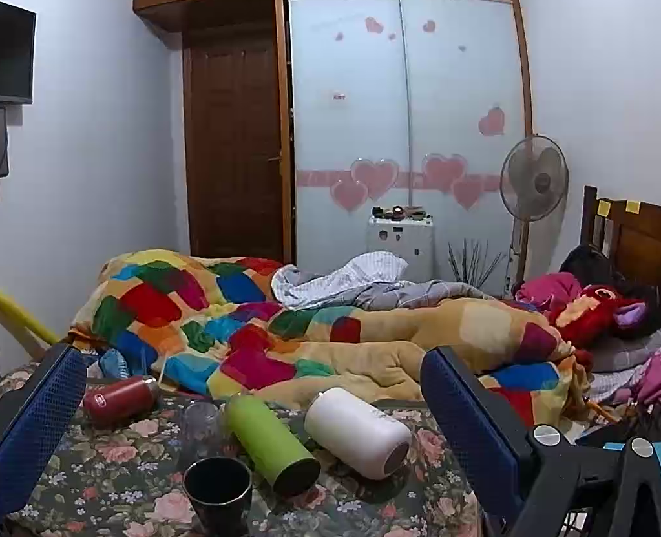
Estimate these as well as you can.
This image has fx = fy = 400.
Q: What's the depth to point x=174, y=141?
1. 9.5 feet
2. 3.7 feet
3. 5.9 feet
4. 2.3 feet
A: 1
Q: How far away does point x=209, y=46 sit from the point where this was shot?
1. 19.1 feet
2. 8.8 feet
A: 2
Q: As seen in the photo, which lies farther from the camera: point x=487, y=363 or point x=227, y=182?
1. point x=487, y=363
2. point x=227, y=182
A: 2
